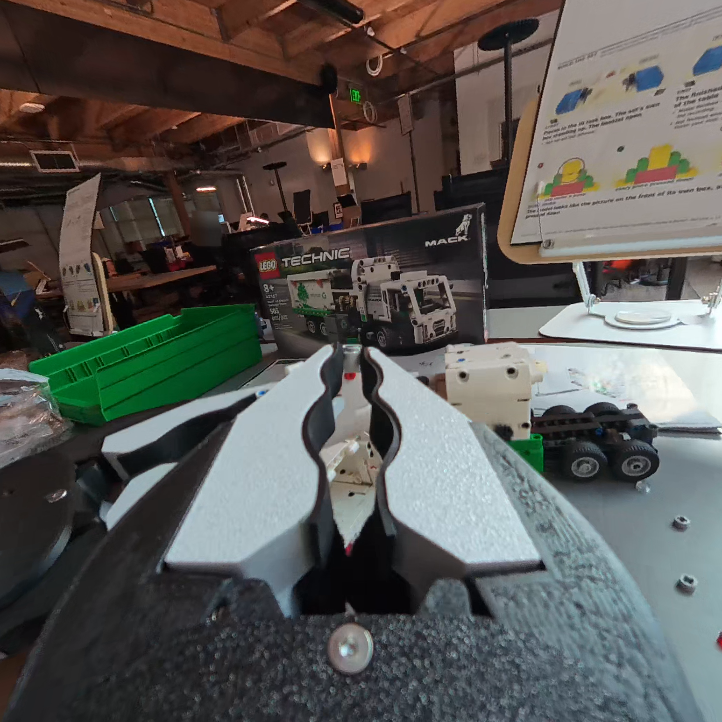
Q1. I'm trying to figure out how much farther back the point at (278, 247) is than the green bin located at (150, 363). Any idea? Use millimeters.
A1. 89 mm

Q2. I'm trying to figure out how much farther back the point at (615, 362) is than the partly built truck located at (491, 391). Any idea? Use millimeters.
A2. 171 mm

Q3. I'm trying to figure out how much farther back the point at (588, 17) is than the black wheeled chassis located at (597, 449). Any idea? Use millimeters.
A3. 241 mm

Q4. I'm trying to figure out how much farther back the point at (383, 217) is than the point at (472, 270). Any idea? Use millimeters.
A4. 2671 mm

